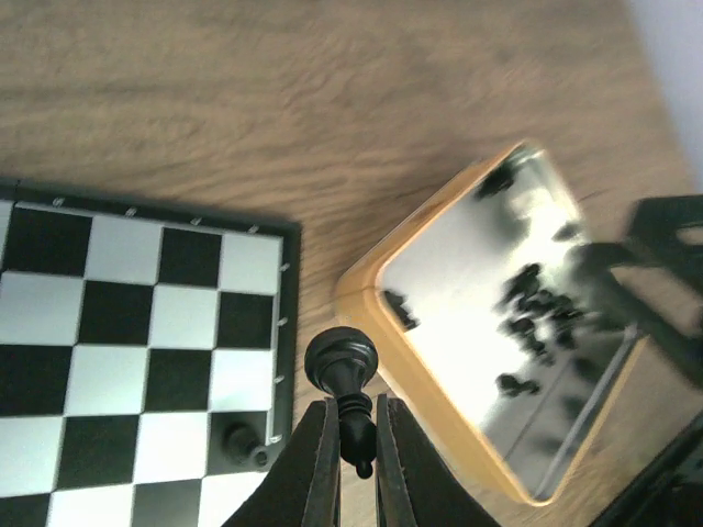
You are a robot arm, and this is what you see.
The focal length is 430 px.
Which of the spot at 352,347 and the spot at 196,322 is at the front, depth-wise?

spot at 352,347

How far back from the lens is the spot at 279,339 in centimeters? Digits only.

24.3

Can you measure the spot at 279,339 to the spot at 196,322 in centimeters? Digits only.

4.6

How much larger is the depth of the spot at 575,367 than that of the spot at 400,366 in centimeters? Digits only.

8.7

